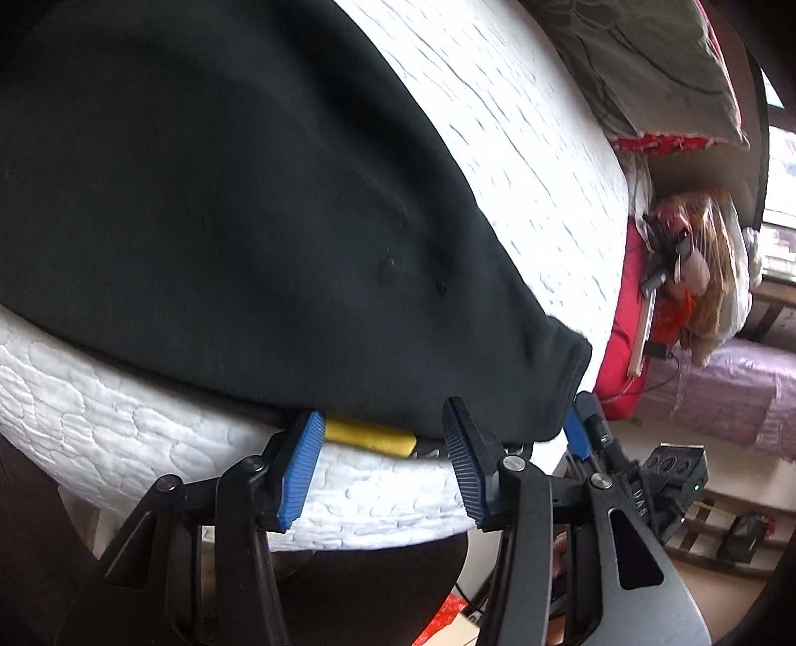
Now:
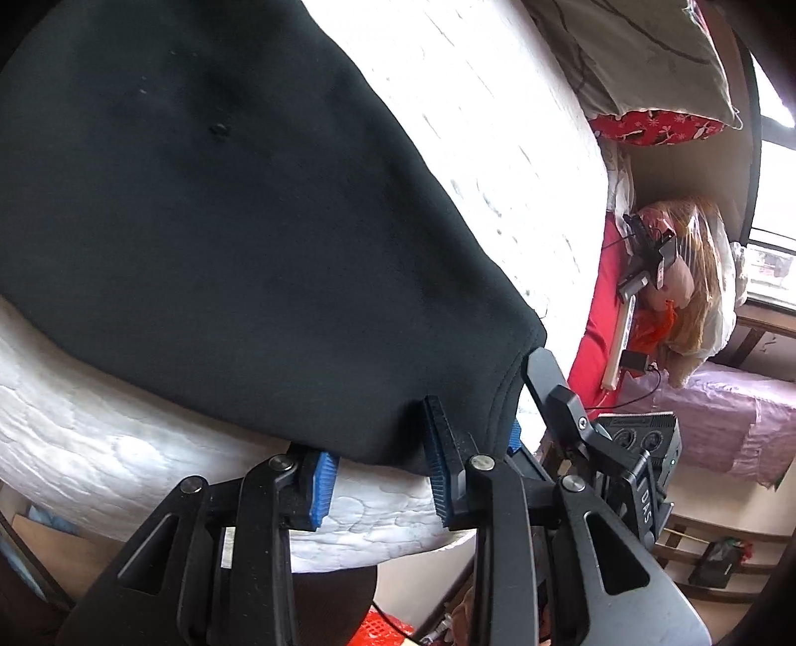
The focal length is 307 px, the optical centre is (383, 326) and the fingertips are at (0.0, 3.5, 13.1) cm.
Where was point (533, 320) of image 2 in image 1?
[581, 345]
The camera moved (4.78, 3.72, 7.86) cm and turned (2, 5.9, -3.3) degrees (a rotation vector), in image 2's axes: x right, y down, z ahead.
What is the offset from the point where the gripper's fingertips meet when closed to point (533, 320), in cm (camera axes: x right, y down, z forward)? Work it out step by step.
Same point in image 1: (581, 345)
Lens distortion: too large to triangulate
Depth by eye ≈ 15.8 cm
Right of the camera ≈ 8.4 cm
Down from the camera ≈ -0.3 cm
From the fingertips = (right, down, depth) - fingertips = (8.4, -0.3, 15.8) - (0.0, 3.5, 13.1) = (8.4, -3.8, 2.7) cm
Between the fingers? no
